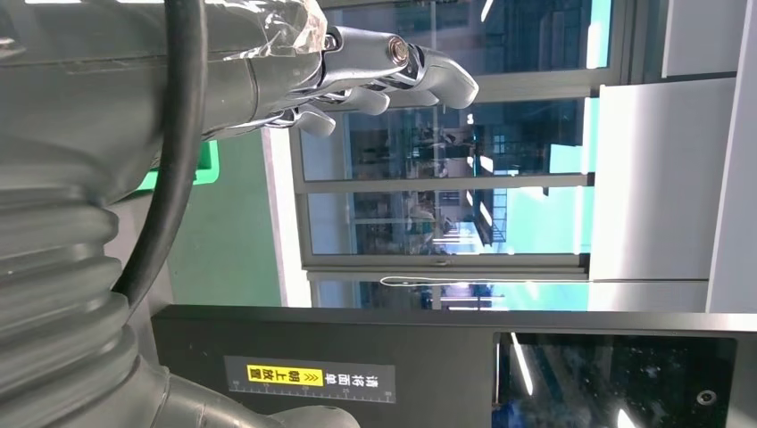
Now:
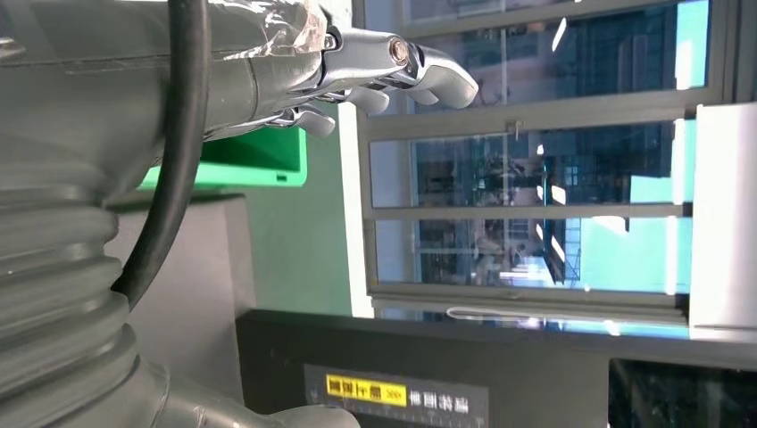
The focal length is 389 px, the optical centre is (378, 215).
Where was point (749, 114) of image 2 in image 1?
[641, 94]
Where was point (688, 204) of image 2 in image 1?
[591, 175]
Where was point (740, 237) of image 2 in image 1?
[630, 203]
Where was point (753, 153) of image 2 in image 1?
[642, 129]
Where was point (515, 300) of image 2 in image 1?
[444, 267]
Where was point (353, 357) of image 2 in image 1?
[271, 346]
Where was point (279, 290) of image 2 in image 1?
[199, 282]
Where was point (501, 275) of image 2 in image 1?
[434, 241]
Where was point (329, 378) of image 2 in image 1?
[250, 367]
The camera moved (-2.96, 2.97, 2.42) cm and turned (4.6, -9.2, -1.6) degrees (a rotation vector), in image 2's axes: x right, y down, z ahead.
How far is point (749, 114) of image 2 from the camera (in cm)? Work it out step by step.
In image 1: (641, 94)
Lens distortion: small
With the camera's turn undone = (641, 94) rotated by (-4.6, 9.2, 1.6) degrees = (740, 123)
Parallax in x = 740 − 749 = -9 px, too small to triangulate
Depth by eye ≈ 179.8 cm
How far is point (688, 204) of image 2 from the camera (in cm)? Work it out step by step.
In image 1: (591, 175)
Lens distortion: small
With the camera's turn undone = (591, 175) rotated by (-4.6, 9.2, 1.6) degrees = (680, 211)
Parallax in x = 680 − 688 = -8 px, too small to triangulate
Depth by eye ≈ 204.0 cm
